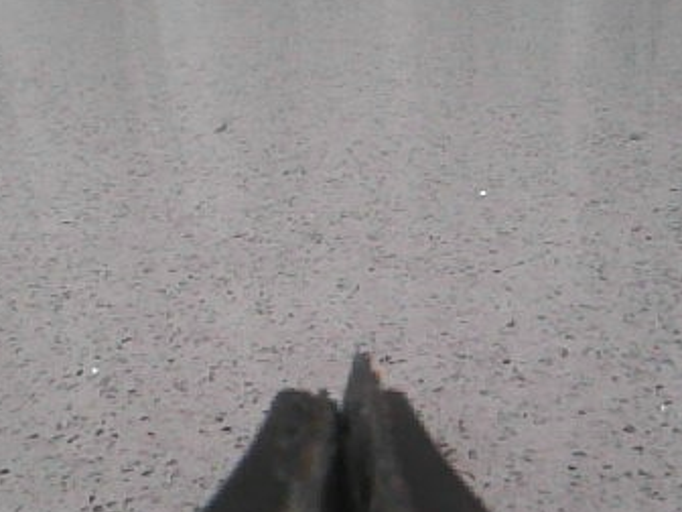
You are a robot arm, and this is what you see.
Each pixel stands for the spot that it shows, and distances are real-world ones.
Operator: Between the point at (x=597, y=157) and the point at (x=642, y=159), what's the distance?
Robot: 0.7 in
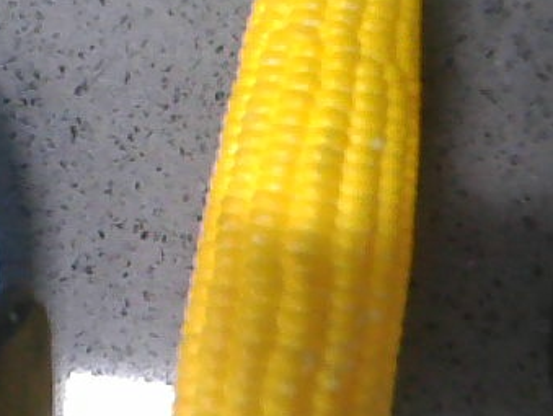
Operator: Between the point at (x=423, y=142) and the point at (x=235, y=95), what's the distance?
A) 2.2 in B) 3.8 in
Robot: A) 2.2 in
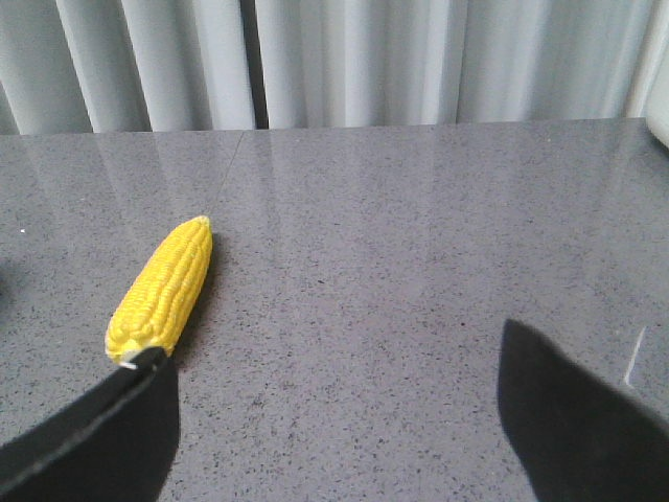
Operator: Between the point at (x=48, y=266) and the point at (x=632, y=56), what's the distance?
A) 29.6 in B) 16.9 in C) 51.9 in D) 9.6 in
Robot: A) 29.6 in
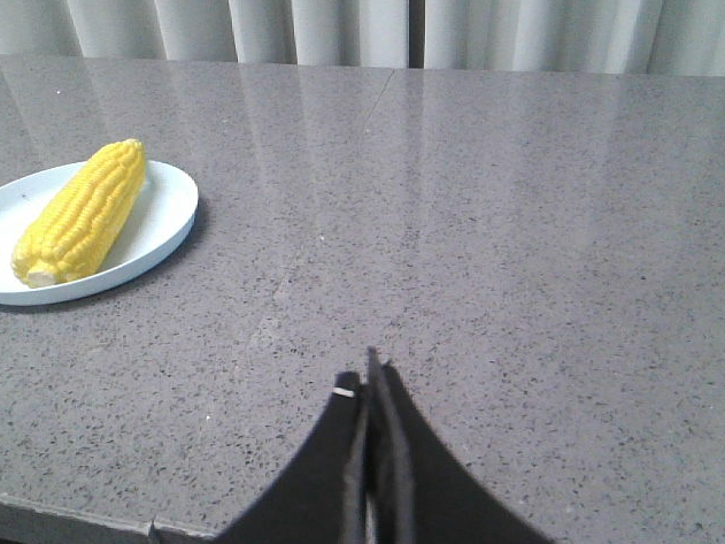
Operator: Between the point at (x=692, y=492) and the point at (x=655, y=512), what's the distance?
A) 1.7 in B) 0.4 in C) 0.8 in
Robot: C) 0.8 in
